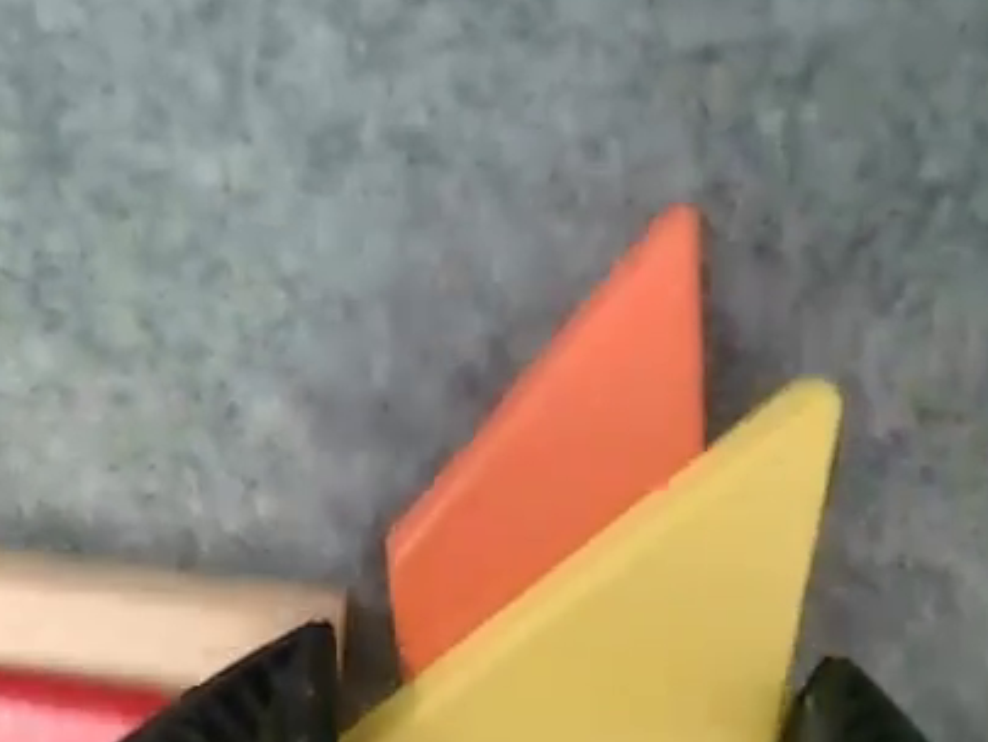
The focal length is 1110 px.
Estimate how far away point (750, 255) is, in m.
0.12
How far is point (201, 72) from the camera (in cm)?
12.1
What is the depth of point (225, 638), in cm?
12.6
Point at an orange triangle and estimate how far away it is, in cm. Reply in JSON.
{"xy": [598, 423], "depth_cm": 11.9}
